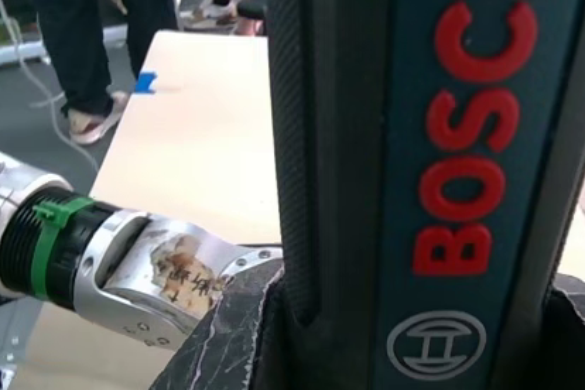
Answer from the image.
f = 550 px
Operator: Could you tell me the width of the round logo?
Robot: It's about 0.5 inches across.
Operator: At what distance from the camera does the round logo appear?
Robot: 2.6 inches.
